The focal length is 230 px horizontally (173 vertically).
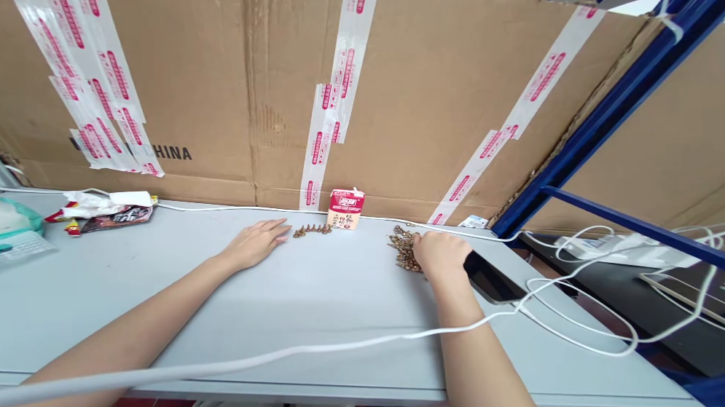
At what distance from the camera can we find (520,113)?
454mm

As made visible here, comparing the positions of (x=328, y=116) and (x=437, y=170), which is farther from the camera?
(x=437, y=170)

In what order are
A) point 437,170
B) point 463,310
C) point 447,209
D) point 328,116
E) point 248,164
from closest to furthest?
point 463,310, point 328,116, point 248,164, point 437,170, point 447,209

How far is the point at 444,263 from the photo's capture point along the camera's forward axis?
322mm

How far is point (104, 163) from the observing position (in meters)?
0.399

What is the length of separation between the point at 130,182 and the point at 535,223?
99.3 cm

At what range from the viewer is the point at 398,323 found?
282 millimetres

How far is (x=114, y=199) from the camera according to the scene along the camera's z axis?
37.1 centimetres

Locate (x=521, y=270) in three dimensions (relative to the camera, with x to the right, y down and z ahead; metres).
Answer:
(0.293, 0.167, 0.475)

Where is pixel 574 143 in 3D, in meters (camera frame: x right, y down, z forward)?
(0.383, -0.146, 0.485)

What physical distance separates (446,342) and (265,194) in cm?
45.2

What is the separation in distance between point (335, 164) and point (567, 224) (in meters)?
0.656

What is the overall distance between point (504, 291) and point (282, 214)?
584mm

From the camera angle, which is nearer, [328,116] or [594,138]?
[328,116]

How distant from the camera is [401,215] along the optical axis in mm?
568

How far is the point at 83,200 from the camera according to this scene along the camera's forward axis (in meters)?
0.328

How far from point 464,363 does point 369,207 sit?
369mm

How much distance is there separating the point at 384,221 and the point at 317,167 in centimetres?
22.7

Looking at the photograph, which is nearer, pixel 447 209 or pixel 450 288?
pixel 450 288

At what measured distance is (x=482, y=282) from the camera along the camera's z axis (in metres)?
0.650

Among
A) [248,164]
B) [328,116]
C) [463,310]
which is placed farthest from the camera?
[248,164]

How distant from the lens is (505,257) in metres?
0.510

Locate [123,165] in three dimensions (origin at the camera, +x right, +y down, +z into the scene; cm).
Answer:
(-49.6, -10.6, 40.8)
